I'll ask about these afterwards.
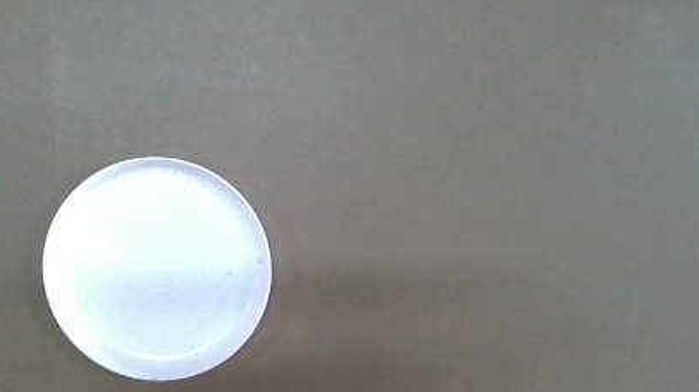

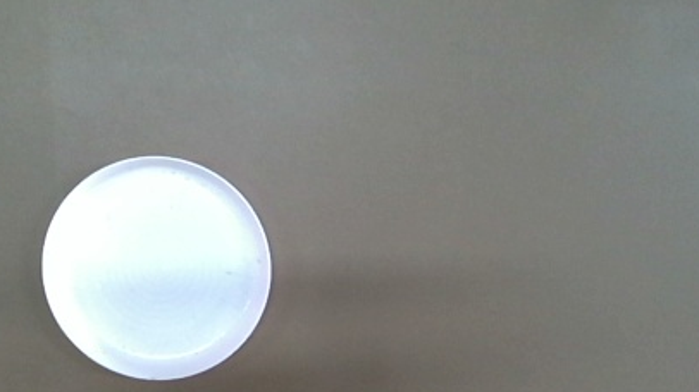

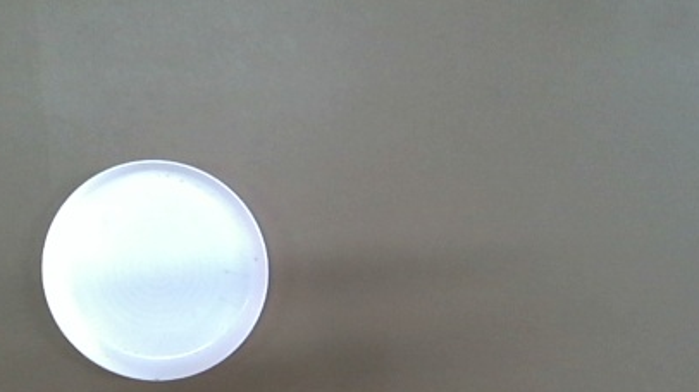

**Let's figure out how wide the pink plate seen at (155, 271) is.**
0.186 m

